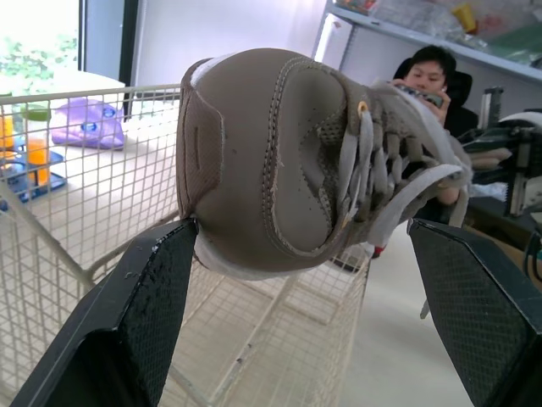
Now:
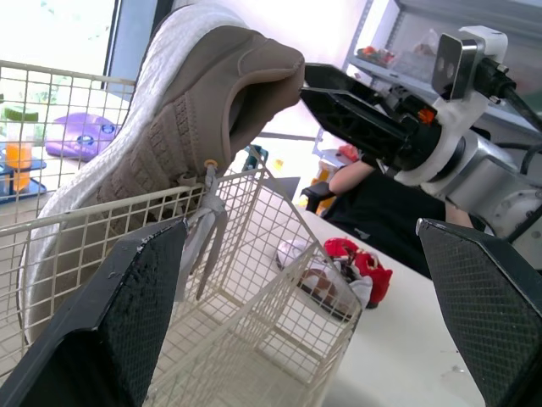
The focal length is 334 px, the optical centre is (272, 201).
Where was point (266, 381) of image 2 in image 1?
[297, 328]
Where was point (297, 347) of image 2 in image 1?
[316, 295]
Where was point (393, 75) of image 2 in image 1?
[374, 22]
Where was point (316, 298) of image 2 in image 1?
hidden
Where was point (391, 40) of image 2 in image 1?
out of view
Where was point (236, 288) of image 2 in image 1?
hidden
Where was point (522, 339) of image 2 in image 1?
on the gripper
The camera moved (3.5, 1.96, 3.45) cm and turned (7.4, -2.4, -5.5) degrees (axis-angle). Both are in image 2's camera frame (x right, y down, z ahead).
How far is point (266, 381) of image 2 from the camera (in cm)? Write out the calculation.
Match in image 1: (297, 328)
Lens distortion: small
Corrected for the turn = (297, 328) rotated by (-7.4, 2.4, 5.5) degrees = (298, 383)
Shift in x = 298 − 266 = 32 px
Pixels from centre = 298 − 272 = 26 px
Depth = (focal length × move right − pixels from centre × move ahead) / shift = (334 × 3.5 − 26 × 3.45) / 32 = (1169 − 89.7) / 32 = 1079.3 / 32 = 33.7 cm
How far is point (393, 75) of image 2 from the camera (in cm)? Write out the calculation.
Match in image 1: (374, 22)
Lens distortion: small
Corrected for the turn = (374, 22) rotated by (-7.4, 2.4, 5.5) degrees = (397, 83)
Shift in y = 83 − 75 = 8 px, too small to triangulate
Estimated depth ≈ 141.3 cm
